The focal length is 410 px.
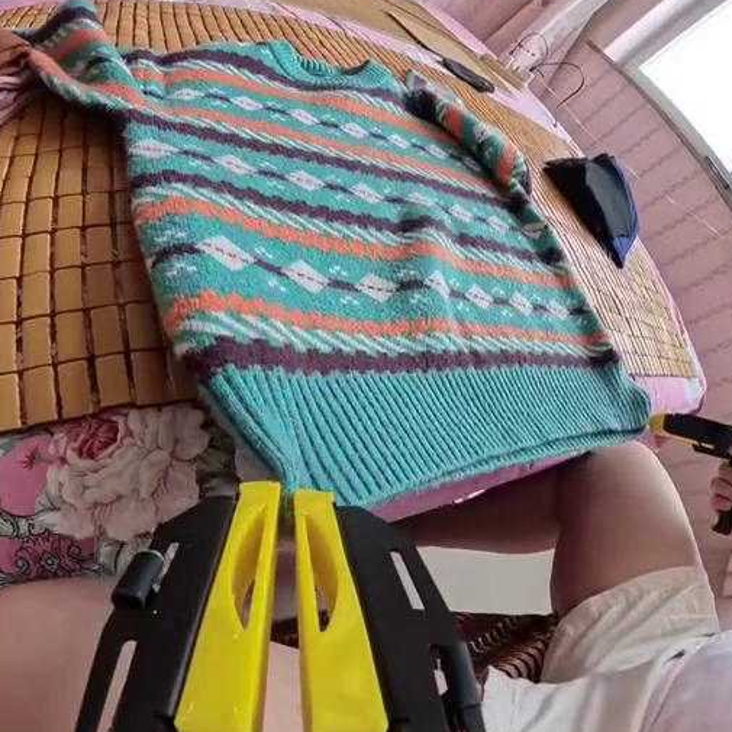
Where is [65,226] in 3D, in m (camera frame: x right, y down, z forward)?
(-0.240, -0.135, 0.283)

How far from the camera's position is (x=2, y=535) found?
0.566ft

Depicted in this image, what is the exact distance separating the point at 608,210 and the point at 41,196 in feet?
3.65

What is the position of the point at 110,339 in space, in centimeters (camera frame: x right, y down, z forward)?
(-18.0, -2.8, 25.9)

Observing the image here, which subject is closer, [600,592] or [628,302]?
[600,592]

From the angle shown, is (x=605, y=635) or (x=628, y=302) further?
(x=628, y=302)

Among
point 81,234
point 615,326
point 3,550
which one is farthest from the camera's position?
point 615,326

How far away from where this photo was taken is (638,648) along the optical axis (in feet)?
0.93

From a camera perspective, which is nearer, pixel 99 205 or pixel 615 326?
pixel 99 205

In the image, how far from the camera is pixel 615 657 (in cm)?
28.5

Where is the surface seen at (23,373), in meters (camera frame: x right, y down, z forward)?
(-0.231, -0.011, 0.219)

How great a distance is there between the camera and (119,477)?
0.741 ft

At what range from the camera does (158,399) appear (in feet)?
0.85

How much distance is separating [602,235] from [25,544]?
3.823 ft

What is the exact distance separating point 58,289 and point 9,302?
40mm

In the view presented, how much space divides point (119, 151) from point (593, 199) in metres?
0.97

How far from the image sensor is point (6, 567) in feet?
0.56

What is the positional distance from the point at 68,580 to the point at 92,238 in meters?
0.27

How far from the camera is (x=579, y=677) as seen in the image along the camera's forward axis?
0.28 metres

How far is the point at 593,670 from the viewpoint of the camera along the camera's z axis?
11.13 inches

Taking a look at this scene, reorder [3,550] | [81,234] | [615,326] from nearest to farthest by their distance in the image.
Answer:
[3,550], [81,234], [615,326]

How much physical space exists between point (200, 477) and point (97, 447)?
0.07 m

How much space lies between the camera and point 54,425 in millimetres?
219
